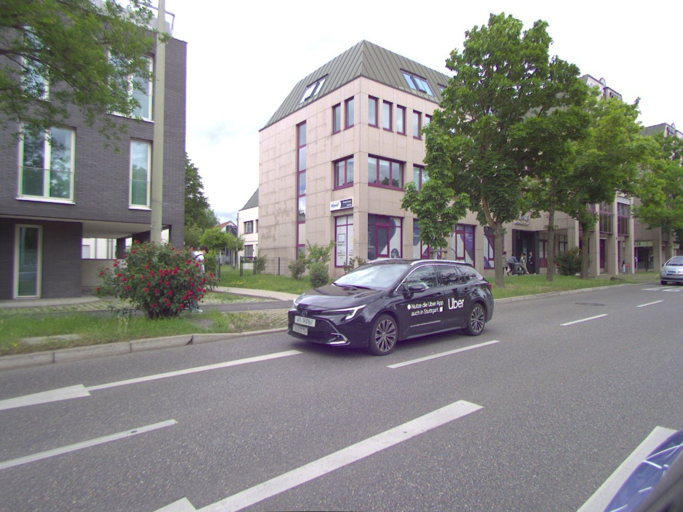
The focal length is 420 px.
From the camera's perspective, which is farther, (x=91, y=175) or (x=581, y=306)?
(x=91, y=175)

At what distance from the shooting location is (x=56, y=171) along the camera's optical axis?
14.7 metres

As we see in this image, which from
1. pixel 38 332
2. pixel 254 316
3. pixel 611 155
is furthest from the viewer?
pixel 611 155

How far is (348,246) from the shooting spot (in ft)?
81.8

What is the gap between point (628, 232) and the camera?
38.9 meters

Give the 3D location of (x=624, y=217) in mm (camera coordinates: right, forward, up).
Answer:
(24611, 38478, 3238)

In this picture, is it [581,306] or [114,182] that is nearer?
[581,306]

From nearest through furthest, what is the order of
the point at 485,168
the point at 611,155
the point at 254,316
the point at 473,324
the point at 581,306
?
the point at 473,324 < the point at 254,316 < the point at 581,306 < the point at 485,168 < the point at 611,155

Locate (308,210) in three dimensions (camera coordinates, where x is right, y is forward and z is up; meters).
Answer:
(-2.14, 27.49, 2.84)

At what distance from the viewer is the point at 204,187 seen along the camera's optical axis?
58333 millimetres

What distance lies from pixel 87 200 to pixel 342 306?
13058mm

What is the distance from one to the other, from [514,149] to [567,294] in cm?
704

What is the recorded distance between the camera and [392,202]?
82.8ft

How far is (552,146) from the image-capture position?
17.0 m

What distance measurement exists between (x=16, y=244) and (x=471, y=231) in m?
26.2

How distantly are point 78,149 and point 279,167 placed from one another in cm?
1661

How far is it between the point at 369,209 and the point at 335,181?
3.15 m

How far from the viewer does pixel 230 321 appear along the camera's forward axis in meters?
9.15

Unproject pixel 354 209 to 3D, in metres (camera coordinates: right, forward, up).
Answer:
(0.70, 24.10, 2.54)

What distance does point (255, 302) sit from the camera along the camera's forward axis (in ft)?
45.6

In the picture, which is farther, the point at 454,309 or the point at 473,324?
the point at 473,324

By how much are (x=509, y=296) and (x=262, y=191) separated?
2214 cm

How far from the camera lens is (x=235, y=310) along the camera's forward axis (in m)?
11.7
